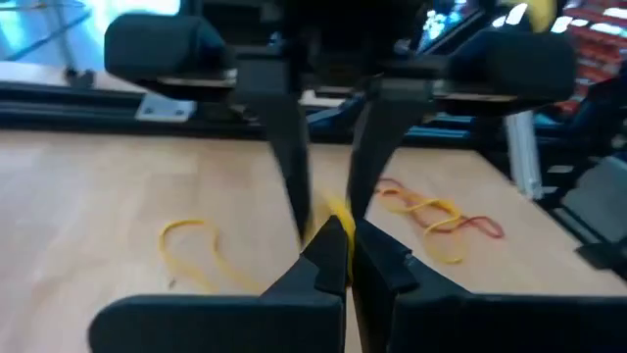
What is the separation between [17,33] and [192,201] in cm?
329.3

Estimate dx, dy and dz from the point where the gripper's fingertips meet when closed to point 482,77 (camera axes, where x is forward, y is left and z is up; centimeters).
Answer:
(1.5, -5.6, 5.9)

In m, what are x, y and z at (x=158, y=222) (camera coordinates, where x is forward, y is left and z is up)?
(0.245, 0.122, -0.032)

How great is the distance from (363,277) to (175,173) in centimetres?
26.0

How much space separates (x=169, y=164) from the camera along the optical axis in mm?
305

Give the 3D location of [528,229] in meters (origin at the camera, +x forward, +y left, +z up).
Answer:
(0.323, -0.218, -0.051)

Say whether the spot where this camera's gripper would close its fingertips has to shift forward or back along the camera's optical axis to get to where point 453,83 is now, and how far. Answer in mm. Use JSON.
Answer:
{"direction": "forward", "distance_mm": 31}

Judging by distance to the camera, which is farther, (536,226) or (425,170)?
(425,170)

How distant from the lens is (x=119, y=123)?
1.053 feet

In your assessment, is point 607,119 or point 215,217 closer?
point 215,217

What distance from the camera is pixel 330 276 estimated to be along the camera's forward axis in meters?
0.066

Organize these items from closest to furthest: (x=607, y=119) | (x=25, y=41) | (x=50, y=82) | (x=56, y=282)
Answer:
1. (x=56, y=282)
2. (x=50, y=82)
3. (x=607, y=119)
4. (x=25, y=41)

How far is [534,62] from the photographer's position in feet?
0.381

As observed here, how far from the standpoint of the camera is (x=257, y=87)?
5.08 inches

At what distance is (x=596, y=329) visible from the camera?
3.5 centimetres

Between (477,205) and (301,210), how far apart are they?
0.875 feet

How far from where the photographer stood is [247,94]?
0.421 ft

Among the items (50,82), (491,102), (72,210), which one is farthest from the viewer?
(50,82)

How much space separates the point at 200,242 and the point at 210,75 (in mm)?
141

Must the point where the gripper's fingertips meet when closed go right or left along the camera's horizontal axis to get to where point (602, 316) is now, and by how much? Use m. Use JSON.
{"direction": "right", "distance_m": 0.021}

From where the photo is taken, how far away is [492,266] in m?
0.271

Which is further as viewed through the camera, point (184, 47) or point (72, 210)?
point (72, 210)

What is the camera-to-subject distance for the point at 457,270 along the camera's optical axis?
25.9 cm

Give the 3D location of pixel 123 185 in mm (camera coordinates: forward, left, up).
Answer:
(270, 164, -5)

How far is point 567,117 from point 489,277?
43.6 centimetres

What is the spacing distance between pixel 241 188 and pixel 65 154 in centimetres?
16.4

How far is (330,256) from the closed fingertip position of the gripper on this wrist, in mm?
36
